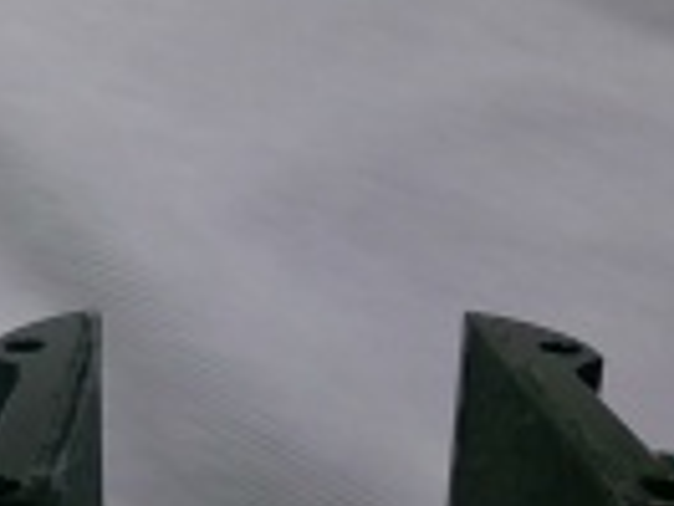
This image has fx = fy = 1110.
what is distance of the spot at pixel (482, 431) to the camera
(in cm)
About 10.6 cm.
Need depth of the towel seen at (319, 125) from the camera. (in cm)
Somewhere near 22.4 cm.
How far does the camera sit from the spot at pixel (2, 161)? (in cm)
Maybe 21.4 cm.
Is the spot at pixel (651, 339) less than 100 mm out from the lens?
No.
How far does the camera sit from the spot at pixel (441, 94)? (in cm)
It's about 23.1 cm away.
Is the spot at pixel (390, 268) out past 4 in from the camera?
Yes.
